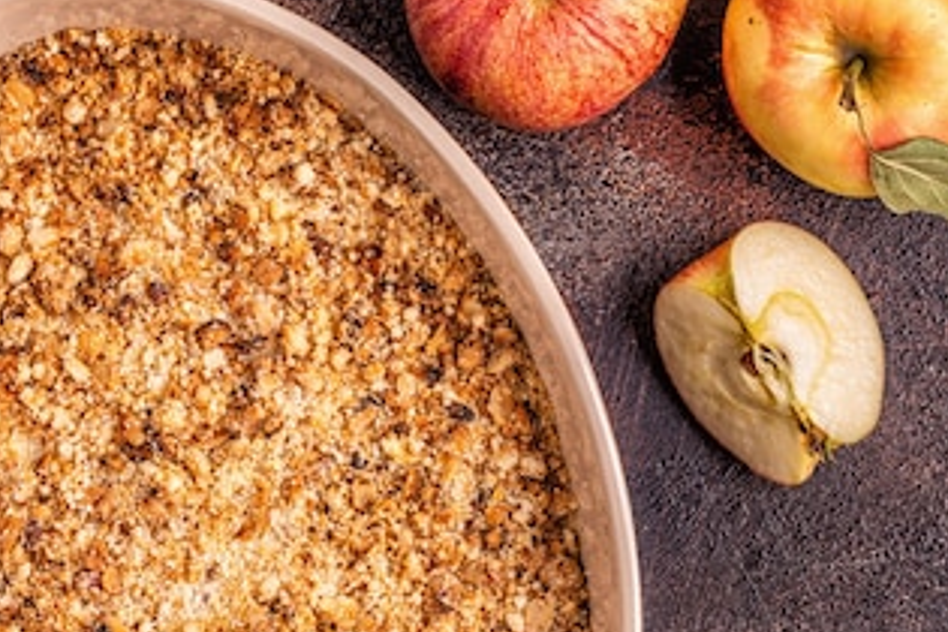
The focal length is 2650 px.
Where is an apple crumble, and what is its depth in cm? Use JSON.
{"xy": [203, 528], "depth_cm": 70.4}
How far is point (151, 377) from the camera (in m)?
0.70
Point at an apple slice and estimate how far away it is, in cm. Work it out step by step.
Location: (774, 350)
Edges: (723, 245), (826, 455)
Apparent size = √((826 - 723)² + (455 - 245)²) = 234 px
Actual size ≈ 6.3 cm
Distance = focal length · actual size / apparent size = 2650 · 6.3 / 234 = 71.3 cm
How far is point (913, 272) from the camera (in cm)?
73.7
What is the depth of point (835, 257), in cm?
72.6
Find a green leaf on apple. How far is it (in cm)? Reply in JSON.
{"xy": [931, 182], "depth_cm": 69.9}
